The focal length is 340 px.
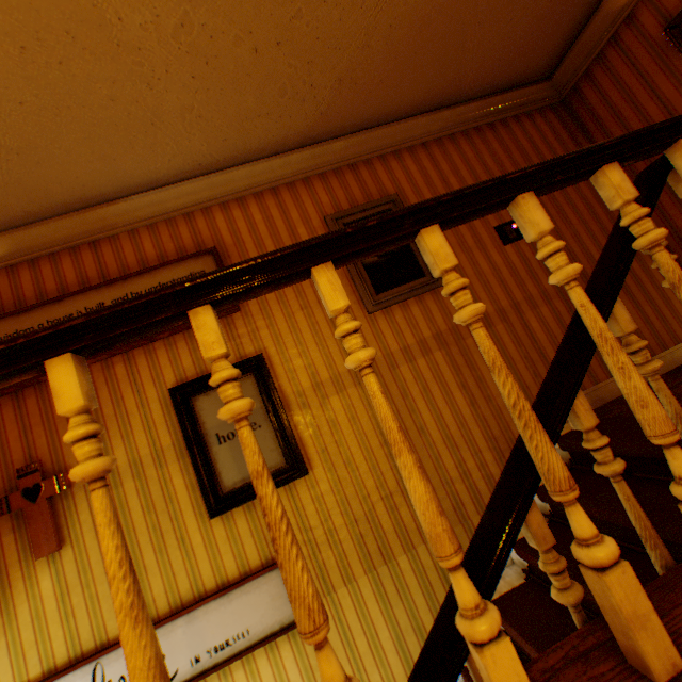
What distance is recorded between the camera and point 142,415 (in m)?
2.60

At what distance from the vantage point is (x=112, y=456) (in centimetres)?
80

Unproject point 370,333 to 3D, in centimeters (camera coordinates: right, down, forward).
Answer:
(25, -7, 293)

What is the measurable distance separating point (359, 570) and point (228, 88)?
358 cm

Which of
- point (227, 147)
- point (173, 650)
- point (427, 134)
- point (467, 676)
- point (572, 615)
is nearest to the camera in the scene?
point (572, 615)

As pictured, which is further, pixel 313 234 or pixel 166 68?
pixel 313 234

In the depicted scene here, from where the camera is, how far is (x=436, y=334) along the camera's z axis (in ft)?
9.77

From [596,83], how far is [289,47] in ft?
10.3

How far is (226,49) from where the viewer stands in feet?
7.18

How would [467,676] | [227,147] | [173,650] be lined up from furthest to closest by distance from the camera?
[227,147] > [173,650] > [467,676]

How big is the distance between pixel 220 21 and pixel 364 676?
428 cm

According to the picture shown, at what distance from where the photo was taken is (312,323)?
290 centimetres

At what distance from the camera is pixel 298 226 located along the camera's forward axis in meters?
3.12

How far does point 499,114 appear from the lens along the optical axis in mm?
3619

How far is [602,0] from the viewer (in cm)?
304

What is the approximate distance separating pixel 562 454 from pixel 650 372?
1718 millimetres

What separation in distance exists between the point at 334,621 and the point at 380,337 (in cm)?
210

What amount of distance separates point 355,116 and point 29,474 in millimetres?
3854

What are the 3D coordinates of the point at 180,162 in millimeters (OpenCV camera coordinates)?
(-1326, -1475, 2818)

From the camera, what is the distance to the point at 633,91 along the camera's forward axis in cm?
316

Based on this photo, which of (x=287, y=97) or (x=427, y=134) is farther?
(x=427, y=134)

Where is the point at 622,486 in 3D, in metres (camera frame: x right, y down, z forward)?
(0.93, 0.48, 1.12)
